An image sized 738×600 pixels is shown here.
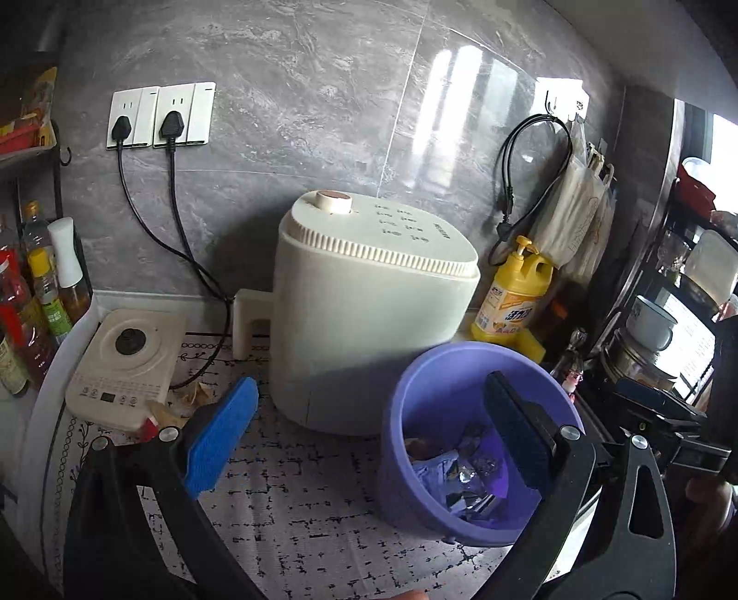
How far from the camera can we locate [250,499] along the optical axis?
0.759 ft

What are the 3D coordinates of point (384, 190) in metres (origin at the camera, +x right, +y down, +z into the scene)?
(0.025, -0.162, 0.414)

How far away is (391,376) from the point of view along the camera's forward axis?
0.270 m

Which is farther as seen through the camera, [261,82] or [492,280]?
[492,280]

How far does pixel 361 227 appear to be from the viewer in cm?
24.5

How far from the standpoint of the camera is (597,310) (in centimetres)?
51.6

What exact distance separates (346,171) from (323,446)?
37.5 centimetres

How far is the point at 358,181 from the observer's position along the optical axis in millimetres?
396

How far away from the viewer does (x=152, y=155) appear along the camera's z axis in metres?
0.278

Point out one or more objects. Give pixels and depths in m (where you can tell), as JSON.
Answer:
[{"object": "grey tiled wall", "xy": [442, 93], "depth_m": 0.342}, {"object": "window", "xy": [724, 138]}, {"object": "air fryer", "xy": [369, 314], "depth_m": 0.232}]

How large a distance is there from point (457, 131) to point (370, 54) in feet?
0.602

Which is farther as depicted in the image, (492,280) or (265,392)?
(492,280)

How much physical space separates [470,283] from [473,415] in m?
0.164

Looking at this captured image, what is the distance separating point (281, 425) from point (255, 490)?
100 mm

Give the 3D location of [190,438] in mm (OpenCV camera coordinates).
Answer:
(-54, 43, 65)

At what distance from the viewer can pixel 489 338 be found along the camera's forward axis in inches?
21.91

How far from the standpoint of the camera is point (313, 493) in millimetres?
260
